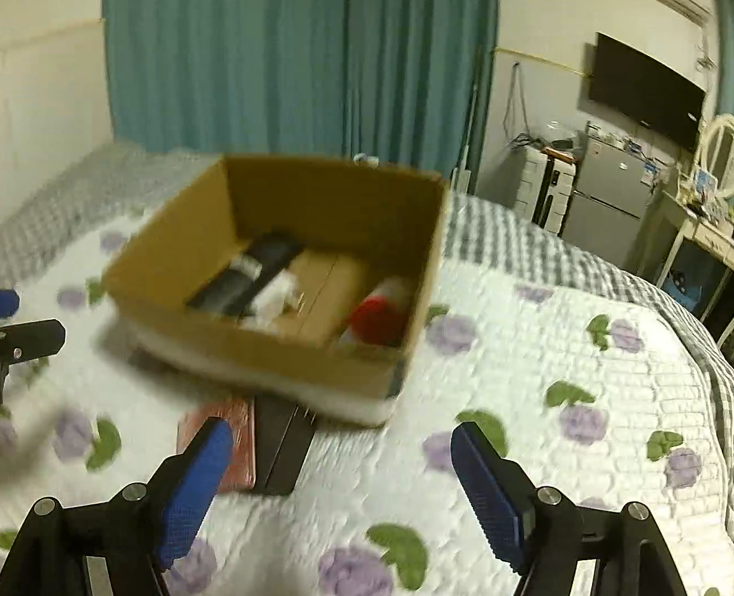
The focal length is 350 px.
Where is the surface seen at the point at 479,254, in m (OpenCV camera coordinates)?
(0.128, -0.051, 0.377)

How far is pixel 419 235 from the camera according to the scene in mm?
322

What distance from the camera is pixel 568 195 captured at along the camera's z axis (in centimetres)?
142.1

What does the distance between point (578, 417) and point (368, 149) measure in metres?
2.26

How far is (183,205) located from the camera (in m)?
0.27

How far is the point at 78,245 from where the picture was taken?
33.3cm

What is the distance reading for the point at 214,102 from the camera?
3.745 ft

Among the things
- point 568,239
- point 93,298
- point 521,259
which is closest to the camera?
point 93,298

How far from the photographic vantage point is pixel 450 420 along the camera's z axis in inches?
9.60

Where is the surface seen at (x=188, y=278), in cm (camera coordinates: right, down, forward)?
(-16.9, -2.1, 29.8)

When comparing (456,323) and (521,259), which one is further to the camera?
(521,259)

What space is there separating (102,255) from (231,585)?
1.285 feet

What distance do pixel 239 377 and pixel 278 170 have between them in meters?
0.20

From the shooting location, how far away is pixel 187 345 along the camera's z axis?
0.658ft

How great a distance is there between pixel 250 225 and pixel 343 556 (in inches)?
12.98

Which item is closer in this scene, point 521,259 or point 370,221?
point 370,221

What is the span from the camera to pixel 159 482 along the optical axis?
0.07m

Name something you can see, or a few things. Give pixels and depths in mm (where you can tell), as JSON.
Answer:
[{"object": "black cylinder", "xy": [243, 280], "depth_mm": 268}, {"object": "TV", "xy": [645, 101]}, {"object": "black flat case", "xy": [285, 436], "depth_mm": 203}, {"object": "red patterned case", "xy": [244, 454], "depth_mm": 187}, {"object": "open cardboard box", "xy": [209, 235], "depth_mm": 317}, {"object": "red cap", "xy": [382, 305], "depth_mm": 243}]
